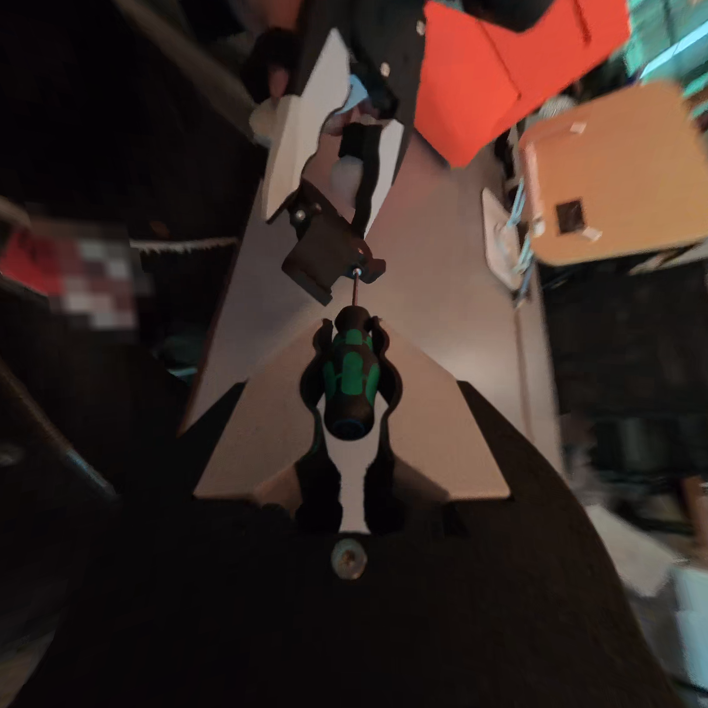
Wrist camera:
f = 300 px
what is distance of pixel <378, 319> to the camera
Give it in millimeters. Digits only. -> 137
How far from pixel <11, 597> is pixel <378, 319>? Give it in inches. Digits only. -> 9.5
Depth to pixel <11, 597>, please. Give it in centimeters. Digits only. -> 15.7
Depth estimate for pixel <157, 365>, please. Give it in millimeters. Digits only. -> 228
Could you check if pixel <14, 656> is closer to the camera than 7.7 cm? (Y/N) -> N
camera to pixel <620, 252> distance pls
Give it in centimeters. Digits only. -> 46.3
